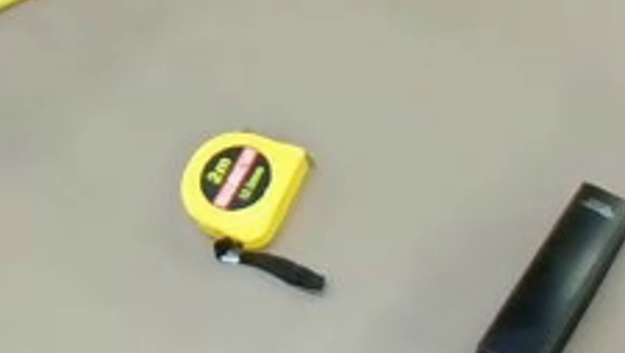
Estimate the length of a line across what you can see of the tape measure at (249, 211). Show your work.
Physical span ≈ 7.2 cm
Endpoints: (240, 135), (256, 267)
Apparent span = sqrt((256 - 240)^2 + (267 - 135)^2) = 133 px
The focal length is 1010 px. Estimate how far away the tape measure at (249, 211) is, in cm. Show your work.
Distance from the camera = focal length * physical span / apparent span = 1010 * 7.2 / 133 = 54.7 cm
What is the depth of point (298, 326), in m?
0.504
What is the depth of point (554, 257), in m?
0.456
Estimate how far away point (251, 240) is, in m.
0.514
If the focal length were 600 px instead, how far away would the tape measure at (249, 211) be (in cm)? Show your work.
Distance from the camera = focal length * physical span / apparent span = 600 * 7.2 / 133 = 32.5 cm
